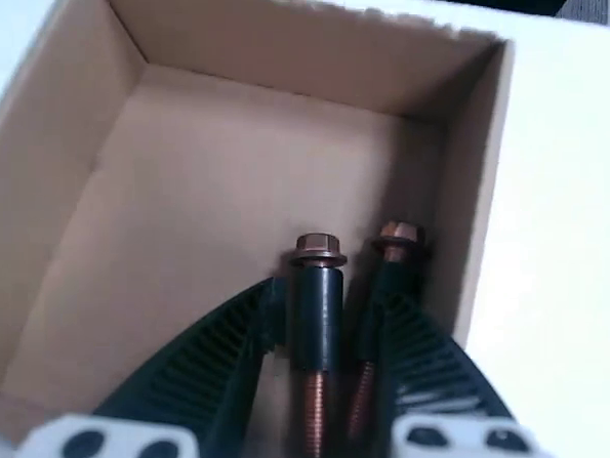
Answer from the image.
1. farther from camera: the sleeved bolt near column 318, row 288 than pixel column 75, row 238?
No
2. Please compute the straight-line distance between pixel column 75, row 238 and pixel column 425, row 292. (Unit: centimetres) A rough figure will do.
Looks like 14 centimetres.
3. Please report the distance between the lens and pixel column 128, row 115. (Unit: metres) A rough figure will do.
That's 0.21 metres.
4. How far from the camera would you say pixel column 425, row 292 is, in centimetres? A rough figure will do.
Around 16 centimetres.
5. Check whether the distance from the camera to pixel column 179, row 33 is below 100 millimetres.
No
